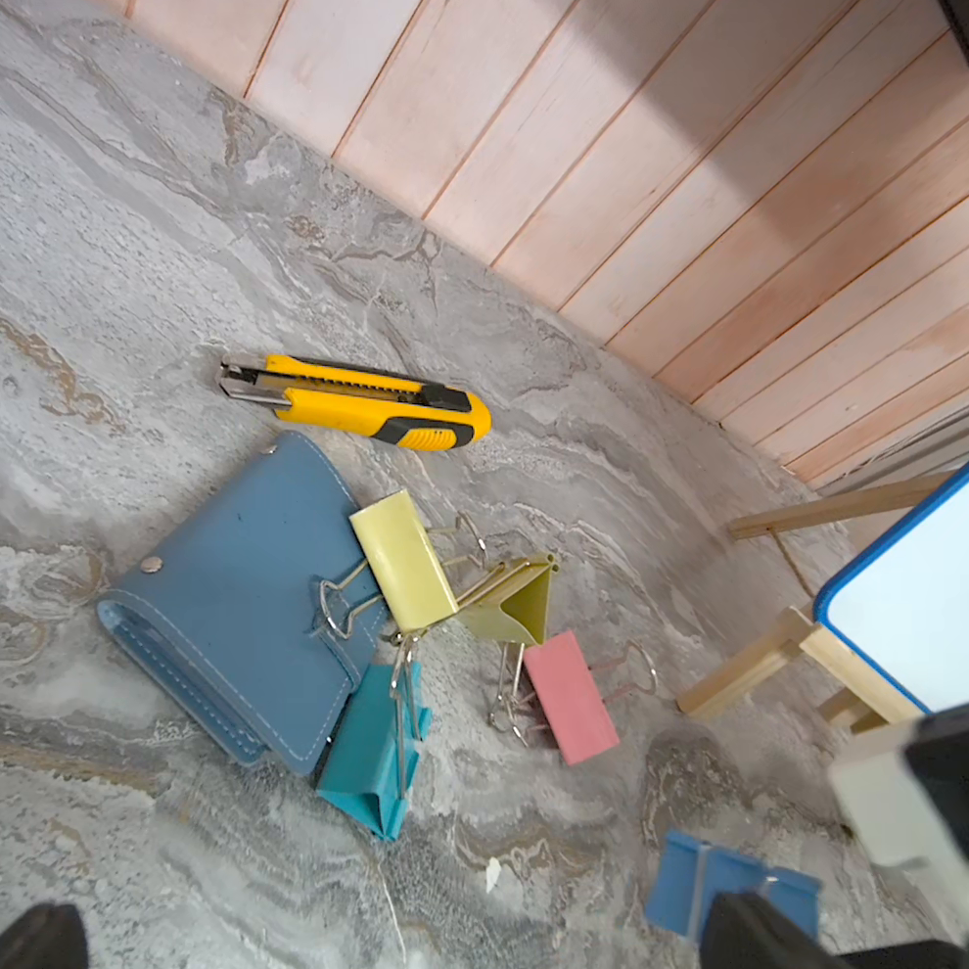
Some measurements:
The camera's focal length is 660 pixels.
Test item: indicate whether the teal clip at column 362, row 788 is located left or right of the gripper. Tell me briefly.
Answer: Left, no doubt.
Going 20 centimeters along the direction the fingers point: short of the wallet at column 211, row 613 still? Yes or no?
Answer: no
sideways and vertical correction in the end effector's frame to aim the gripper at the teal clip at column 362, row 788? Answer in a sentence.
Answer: It's 1.0 centimeters left and 7.2 centimeters down in the gripper's frame.
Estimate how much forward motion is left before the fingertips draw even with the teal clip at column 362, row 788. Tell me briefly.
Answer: Approximately 9.3 centimeters.
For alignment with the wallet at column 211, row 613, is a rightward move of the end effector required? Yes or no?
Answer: no
